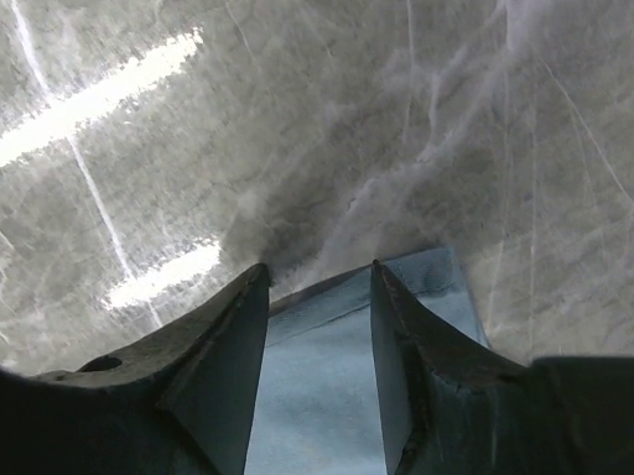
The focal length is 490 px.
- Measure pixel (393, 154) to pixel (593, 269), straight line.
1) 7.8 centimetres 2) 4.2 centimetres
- 1)
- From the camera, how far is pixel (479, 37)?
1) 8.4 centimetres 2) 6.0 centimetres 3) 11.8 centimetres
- 3)
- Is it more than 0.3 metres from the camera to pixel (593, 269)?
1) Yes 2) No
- 2)
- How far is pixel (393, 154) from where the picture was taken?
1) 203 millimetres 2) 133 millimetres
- 2)
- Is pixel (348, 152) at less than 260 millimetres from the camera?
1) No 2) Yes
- 2)
